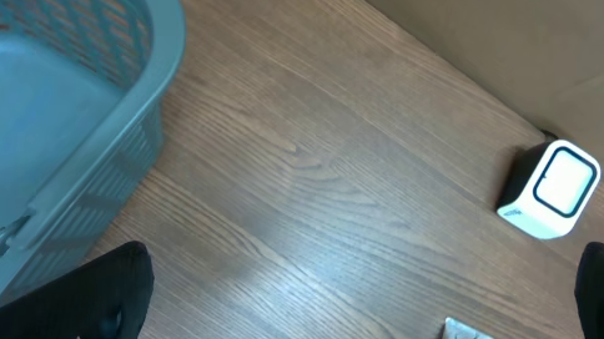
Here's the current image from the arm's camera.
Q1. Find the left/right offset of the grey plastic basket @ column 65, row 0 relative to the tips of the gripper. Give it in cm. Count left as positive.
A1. +23.8

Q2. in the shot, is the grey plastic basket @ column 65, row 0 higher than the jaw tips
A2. yes

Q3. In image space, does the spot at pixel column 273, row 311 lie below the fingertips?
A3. yes

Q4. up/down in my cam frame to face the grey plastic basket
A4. up

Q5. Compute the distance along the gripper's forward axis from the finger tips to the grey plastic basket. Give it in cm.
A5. 26.4

